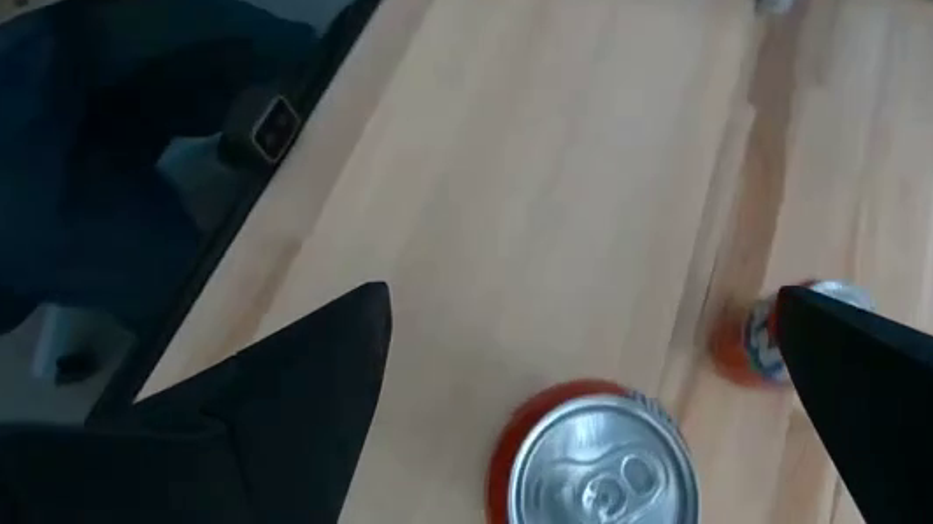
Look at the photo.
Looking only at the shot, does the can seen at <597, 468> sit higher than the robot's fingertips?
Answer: no
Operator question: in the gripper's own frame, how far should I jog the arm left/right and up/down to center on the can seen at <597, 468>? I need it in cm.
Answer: right by 0.5 cm, down by 6.9 cm
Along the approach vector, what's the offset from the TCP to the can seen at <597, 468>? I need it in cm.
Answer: roughly 2.8 cm
